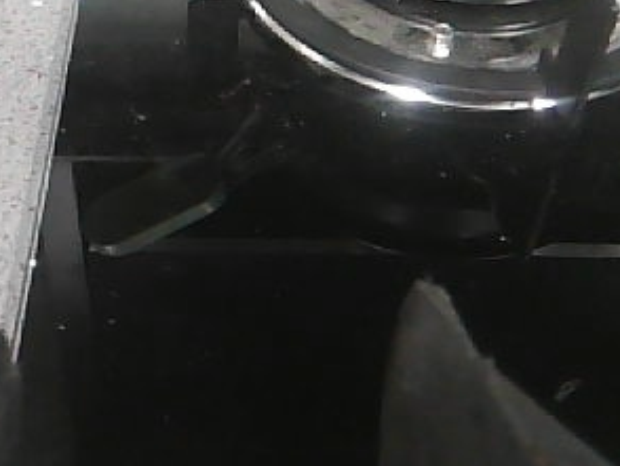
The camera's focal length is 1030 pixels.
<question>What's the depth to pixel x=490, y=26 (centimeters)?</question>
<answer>36.2</answer>
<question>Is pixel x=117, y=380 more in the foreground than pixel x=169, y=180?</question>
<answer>Yes.</answer>
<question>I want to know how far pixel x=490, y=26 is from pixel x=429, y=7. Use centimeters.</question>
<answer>2.2</answer>
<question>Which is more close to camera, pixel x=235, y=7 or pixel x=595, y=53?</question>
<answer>pixel x=595, y=53</answer>
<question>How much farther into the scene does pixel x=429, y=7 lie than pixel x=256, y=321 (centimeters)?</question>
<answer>7.3</answer>
